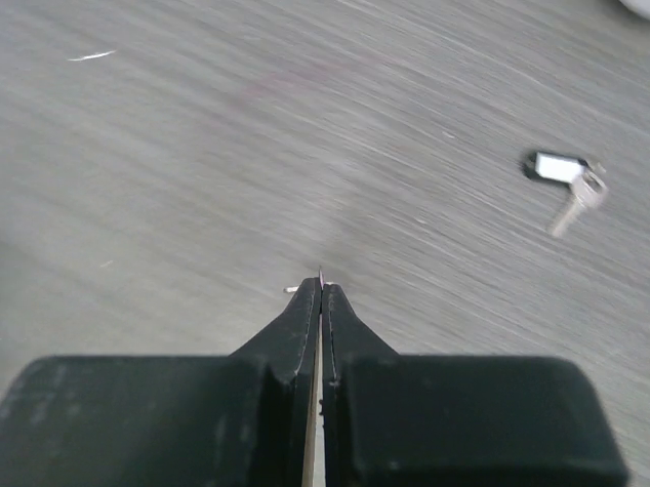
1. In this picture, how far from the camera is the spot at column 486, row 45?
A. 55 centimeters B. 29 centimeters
B.
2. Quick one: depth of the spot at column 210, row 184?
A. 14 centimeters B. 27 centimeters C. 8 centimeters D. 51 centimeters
B.
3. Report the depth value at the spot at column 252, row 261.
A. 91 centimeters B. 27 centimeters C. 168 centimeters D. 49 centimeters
B.
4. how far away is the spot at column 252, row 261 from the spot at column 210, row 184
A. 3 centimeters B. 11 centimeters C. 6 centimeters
C.
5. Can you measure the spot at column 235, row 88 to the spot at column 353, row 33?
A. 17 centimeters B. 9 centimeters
B.
